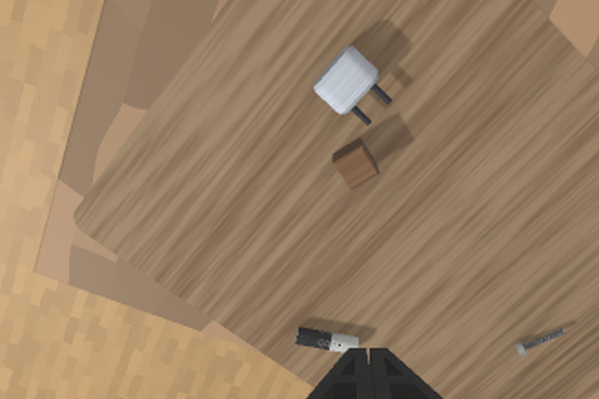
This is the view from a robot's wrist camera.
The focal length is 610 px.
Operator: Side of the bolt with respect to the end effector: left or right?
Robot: right
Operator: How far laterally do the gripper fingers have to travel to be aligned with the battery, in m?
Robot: left 0.015
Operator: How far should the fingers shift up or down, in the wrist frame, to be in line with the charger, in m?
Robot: up 0.048
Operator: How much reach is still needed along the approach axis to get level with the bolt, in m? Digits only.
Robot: 0.287
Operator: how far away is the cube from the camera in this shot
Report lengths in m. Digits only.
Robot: 0.406
